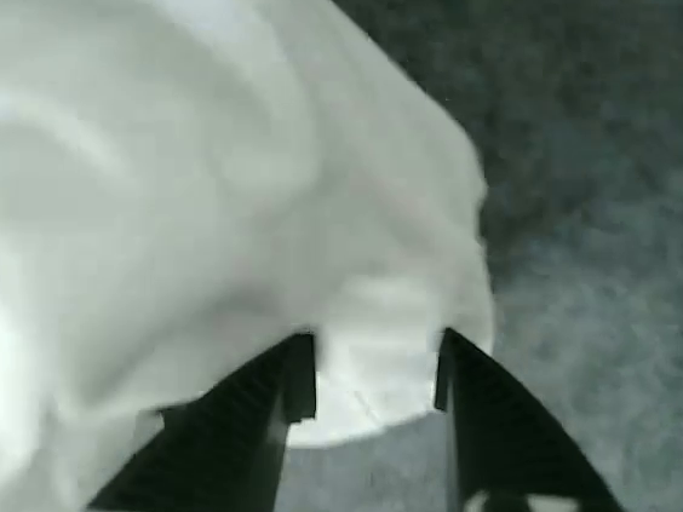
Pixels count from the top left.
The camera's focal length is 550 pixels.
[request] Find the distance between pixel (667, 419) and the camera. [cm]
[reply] 15 centimeters
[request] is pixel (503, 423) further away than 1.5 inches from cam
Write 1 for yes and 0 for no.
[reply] 1
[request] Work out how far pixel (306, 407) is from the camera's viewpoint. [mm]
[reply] 123 millimeters
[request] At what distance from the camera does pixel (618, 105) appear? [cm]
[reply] 11 centimeters
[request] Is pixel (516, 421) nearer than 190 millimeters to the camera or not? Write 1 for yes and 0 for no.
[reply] 1
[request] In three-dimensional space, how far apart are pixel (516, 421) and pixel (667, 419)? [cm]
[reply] 8 centimeters
